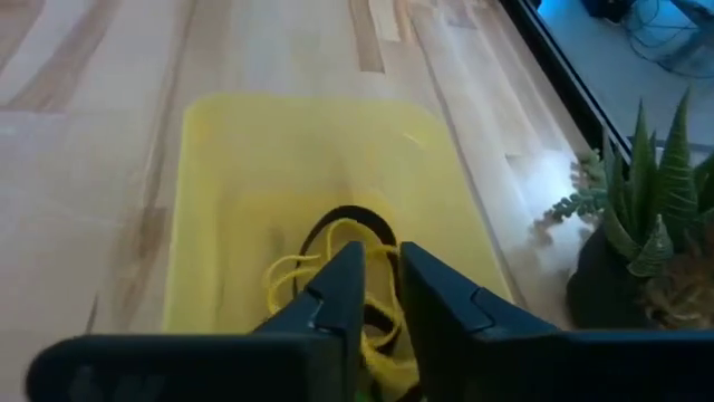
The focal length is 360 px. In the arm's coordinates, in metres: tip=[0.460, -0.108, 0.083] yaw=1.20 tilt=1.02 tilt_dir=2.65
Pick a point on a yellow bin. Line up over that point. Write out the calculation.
Yellow bin: pixel (288, 156)
Where the gripper would land: (341, 344)
Error right in the image ≈ -0.039 m
Error up in the image ≈ 0.089 m
Image right, in the arm's axes = (cos(yaw), sin(yaw)) = (cos(1.20), sin(1.20)) = (0.362, 0.932)
Image up, in the arm's axes = (-sin(yaw), cos(yaw)) = (-0.932, 0.362)
Move = error right × image right + error up × image up = -0.039 × (0.362, 0.932) + 0.089 × (-0.932, 0.362) = (-0.097, -0.004) m
Goal = tip + move = (0.460, -0.108) + (-0.097, -0.004) = (0.363, -0.112) m
Distance to move = √((-0.097)² + (-0.004)²) = 0.097 m
Lined up already (within 0.02 m)? 0.097 ≥ 0.02, so no
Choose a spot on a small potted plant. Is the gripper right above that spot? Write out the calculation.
Small potted plant: pixel (658, 232)
Where the gripper would land: (341, 344)
Error right in the image ≈ 0.112 m
Error up in the image ≈ 0.024 m
Image right, in the arm's axes = (cos(yaw), sin(yaw)) = (cos(1.20), sin(1.20)) = (0.362, 0.932)
Image up, in the arm's axes = (-sin(yaw), cos(yaw)) = (-0.932, 0.362)
Move = error right × image right + error up × image up = 0.112 × (0.362, 0.932) + 0.024 × (-0.932, 0.362) = (0.018, 0.113) m
Goal = tip + move = (0.460, -0.108) + (0.018, 0.113) = (0.478, 0.005) m
Distance to move = √(0.018² + 0.113²) = 0.114 m
Lined up (within 0.02 m)? 0.114 ≥ 0.02, so no
